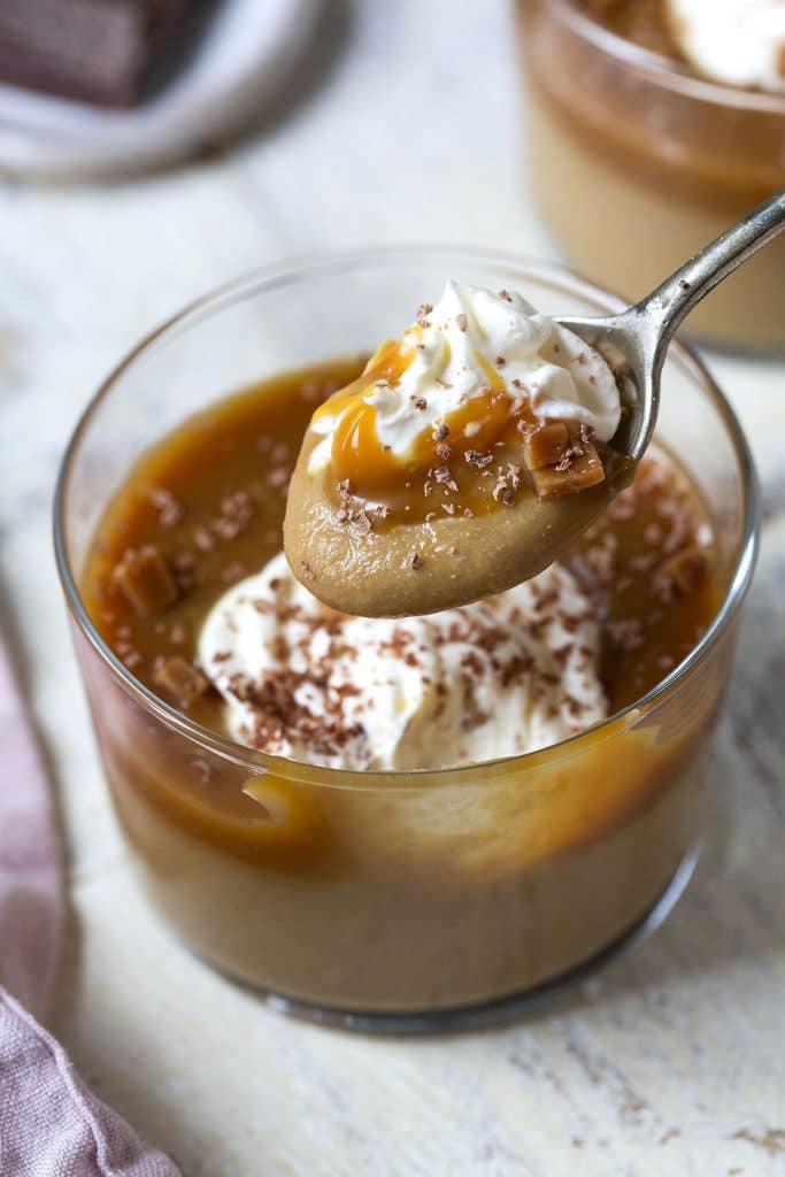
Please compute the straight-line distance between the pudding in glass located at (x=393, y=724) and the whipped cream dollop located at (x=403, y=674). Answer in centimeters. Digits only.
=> 0.7
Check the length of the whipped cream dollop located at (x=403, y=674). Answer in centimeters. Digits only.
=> 4.7
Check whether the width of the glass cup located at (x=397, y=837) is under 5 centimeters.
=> No.
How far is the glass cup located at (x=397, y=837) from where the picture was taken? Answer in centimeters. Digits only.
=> 26.1
